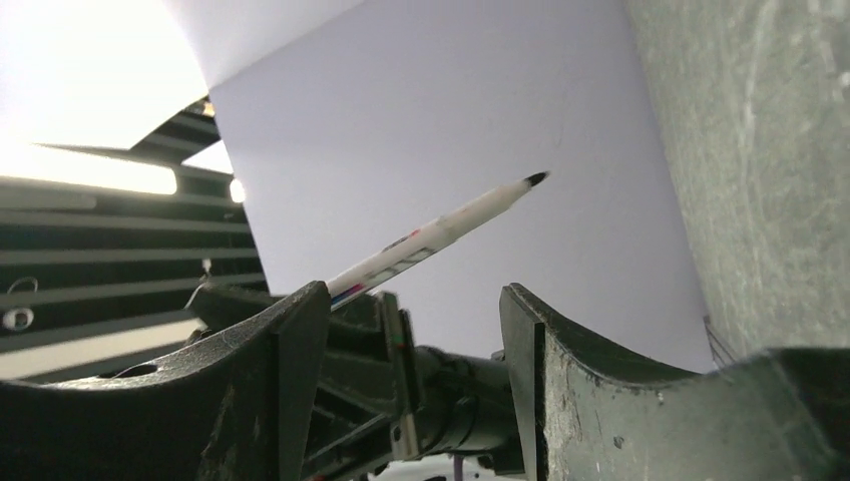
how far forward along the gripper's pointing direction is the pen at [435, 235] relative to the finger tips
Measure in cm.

~1.0 centimeters

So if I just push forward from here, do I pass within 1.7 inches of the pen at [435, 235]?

yes

